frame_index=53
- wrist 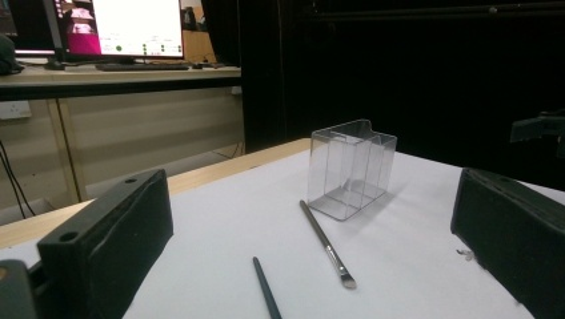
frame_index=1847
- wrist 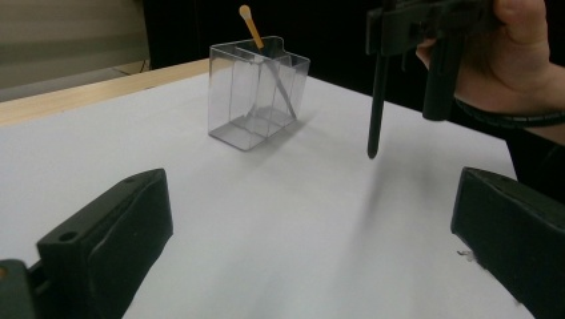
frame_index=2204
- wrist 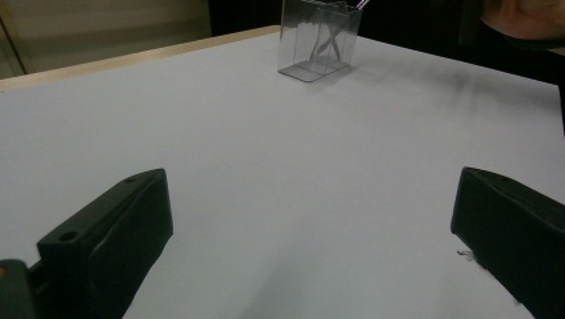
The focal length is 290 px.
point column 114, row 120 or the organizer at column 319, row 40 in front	point column 114, row 120
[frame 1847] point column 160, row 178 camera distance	0.3 ft
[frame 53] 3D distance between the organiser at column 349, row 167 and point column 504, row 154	2.4 ft
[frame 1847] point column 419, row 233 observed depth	0.9 ft
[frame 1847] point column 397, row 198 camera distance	1.0 ft
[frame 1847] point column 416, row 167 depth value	1.2 ft
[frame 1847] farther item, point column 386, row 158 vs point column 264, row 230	point column 386, row 158
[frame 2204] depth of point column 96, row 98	1.0 ft
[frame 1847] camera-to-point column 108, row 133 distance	1.0 ft
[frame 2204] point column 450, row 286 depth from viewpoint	0.6 ft
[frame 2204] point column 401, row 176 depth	0.8 ft
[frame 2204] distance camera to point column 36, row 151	0.8 ft
